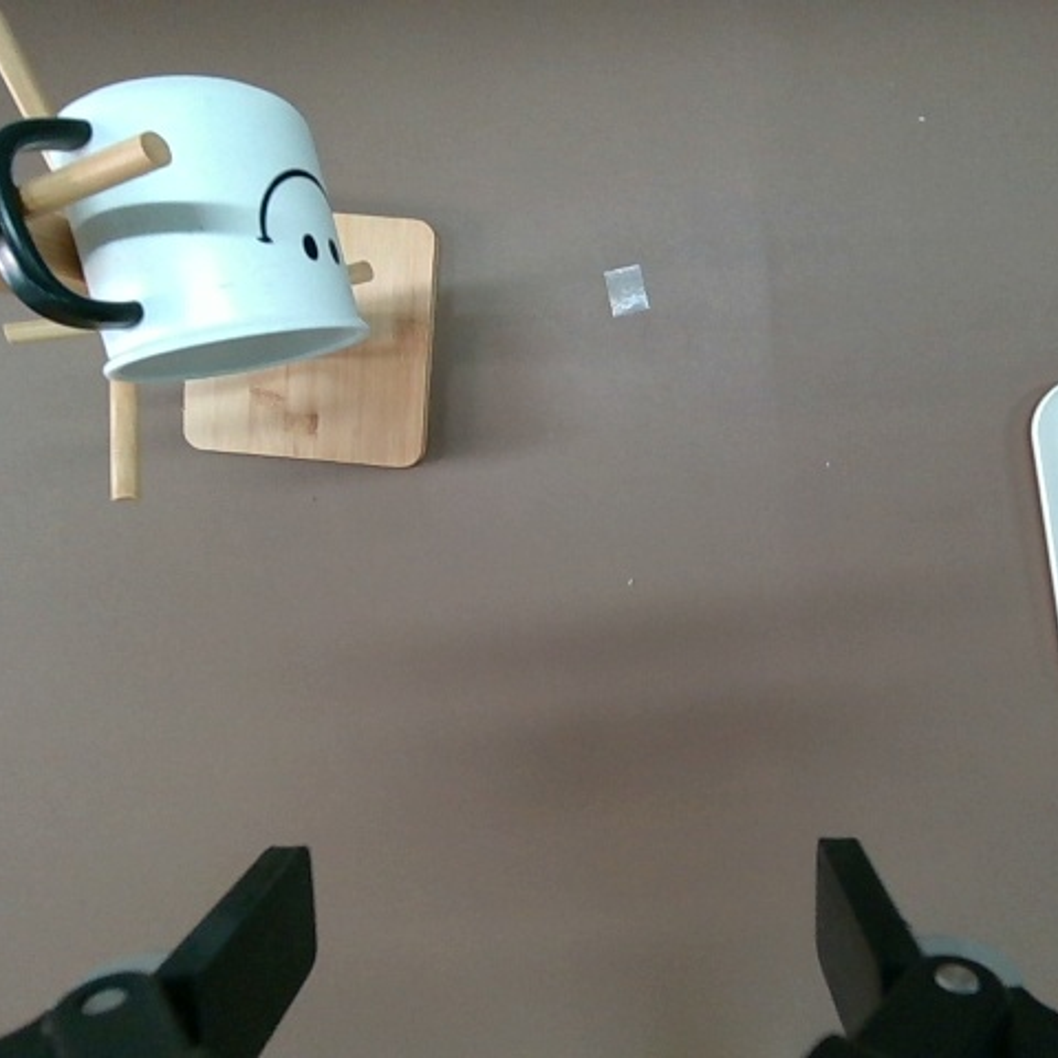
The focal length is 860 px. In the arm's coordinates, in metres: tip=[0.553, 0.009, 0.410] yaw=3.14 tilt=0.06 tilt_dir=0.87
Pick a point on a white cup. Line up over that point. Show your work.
White cup: pixel (212, 254)
Spot straight below the gripper: (633, 548)
Error right in the picture ≈ -0.128 m
Error up in the picture ≈ 0.142 m
Picture right, in the arm's axes = (cos(yaw), sin(yaw)) = (cos(3.14), sin(3.14)) = (-1.000, 0.002)
Picture up, in the arm's axes = (-sin(yaw), cos(yaw)) = (-0.002, -1.000)
Move = error right × picture right + error up × picture up = -0.128 × (-1.000, 0.002) + 0.142 × (-0.002, -1.000) = (0.128, -0.142) m
Goal = tip + move = (0.553, 0.009) + (0.128, -0.142) = (0.681, -0.133) m
Length of the move = √(0.128² + (-0.142)²) = 0.191 m
Lined up before moving (within 0.02 m)? 0.191 ≥ 0.02, so no
